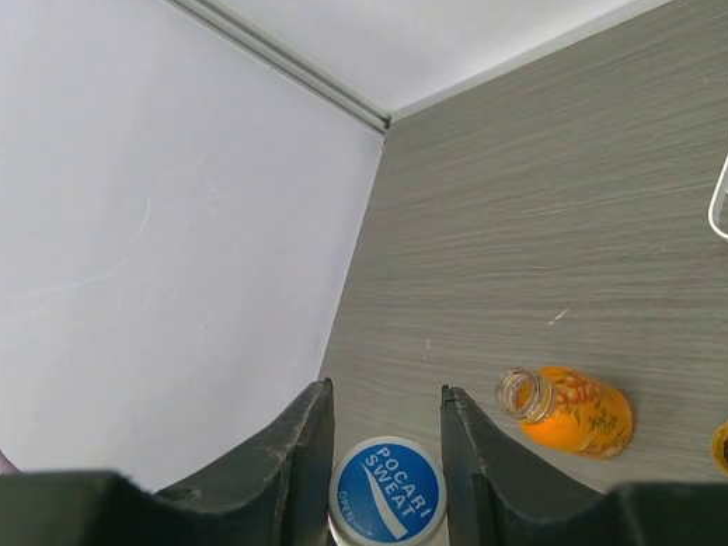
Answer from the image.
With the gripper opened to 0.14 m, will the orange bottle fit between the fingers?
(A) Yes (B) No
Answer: (A)
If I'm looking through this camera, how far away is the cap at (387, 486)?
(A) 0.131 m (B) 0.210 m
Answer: (A)
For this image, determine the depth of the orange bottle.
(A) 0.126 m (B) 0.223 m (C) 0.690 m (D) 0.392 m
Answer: (D)
